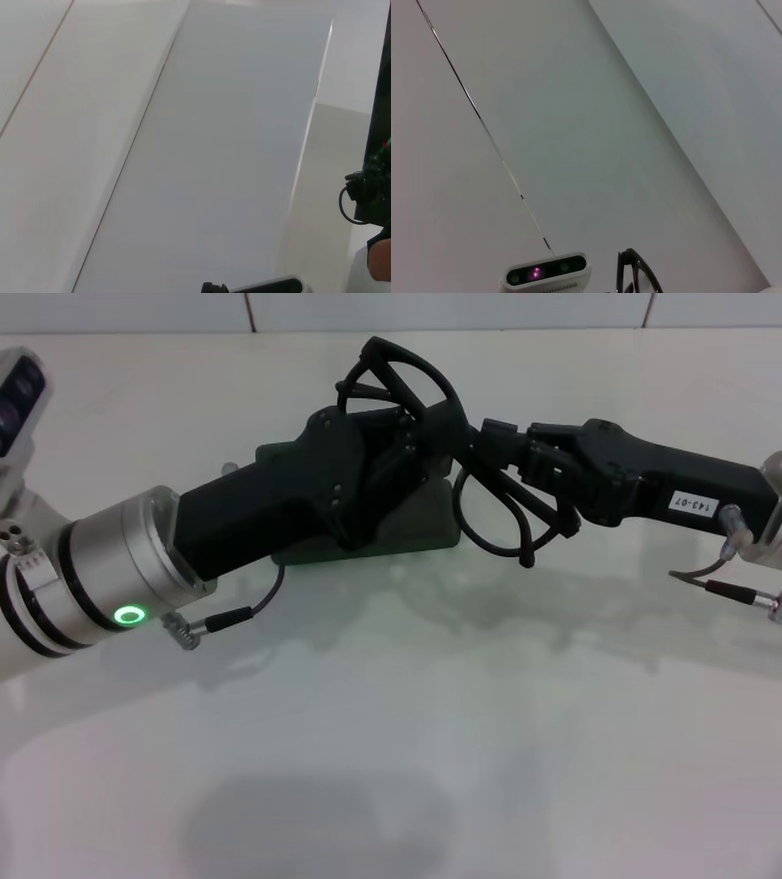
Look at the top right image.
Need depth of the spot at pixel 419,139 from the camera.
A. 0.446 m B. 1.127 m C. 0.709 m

C.

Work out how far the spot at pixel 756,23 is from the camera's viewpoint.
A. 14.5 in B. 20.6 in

B.

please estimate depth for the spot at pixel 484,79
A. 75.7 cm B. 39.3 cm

A.

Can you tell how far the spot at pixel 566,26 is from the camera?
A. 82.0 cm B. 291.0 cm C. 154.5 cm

A.

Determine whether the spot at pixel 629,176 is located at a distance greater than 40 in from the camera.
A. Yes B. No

B.

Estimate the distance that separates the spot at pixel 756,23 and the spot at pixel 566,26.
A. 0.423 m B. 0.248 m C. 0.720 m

A.

